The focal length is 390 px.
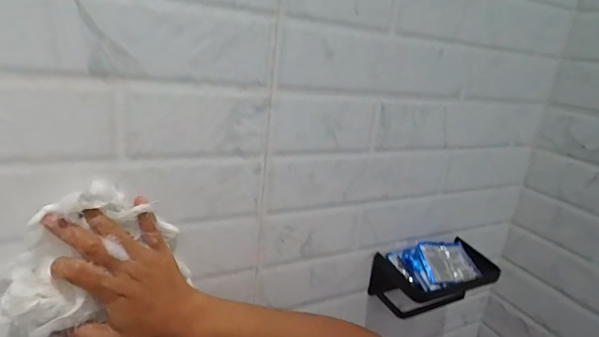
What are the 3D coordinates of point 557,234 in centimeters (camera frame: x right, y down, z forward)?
(43.6, 11.1, 64.8)

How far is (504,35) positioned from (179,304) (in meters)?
0.81

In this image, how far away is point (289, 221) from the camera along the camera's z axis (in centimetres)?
49.6

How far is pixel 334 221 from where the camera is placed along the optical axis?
53.0cm

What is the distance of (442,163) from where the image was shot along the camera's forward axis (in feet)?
1.95

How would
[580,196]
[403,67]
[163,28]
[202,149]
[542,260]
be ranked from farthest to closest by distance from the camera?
1. [542,260]
2. [580,196]
3. [403,67]
4. [202,149]
5. [163,28]

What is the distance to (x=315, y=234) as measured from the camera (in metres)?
0.52

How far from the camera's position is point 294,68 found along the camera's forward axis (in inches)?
16.96

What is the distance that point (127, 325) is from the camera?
0.38 metres

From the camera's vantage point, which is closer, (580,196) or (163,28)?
(163,28)

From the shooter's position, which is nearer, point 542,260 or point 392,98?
point 392,98

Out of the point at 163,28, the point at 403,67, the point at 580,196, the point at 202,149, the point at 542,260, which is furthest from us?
the point at 542,260

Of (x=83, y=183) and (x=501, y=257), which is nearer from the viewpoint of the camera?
(x=83, y=183)

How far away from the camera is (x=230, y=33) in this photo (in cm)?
38.8

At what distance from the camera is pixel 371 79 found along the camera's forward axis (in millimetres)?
482

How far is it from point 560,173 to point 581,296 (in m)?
0.20

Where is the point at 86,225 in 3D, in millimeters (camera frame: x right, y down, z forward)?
(-197, 53, 368)

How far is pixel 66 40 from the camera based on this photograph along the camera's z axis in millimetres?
331

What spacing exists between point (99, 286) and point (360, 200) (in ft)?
1.06

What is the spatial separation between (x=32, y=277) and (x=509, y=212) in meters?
0.71

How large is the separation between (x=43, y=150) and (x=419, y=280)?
18.41 inches

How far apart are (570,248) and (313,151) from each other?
0.48 m

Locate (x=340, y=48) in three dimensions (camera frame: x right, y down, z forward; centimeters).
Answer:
(4.8, -14.0, 45.1)
